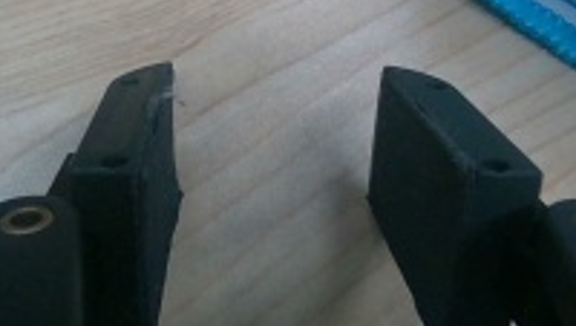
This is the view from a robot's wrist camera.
From where this photo was taken, how far away is the spot at (496, 203)? Answer in meters. Round it. Return JSON.
=> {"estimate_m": 0.07}
quick q: the spot at (110, 157) under 0.03 m from the cam? Return JSON.
=> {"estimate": false}
Who's farther from the camera here, the spot at (410, 111) or the spot at (499, 30)? Return JSON.
=> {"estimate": "spot at (499, 30)"}
How far is the spot at (82, 85) located from the spot at (410, 111)? Answer in meters. Round it. Return JSON.
=> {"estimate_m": 0.06}
what depth is the spot at (154, 188) at
Answer in meters. Round it. Return JSON.
=> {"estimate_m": 0.08}
Along the viewing direction, how far away is the spot at (82, 85)? Answer in meters. Round it. Return JSON.
=> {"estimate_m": 0.11}
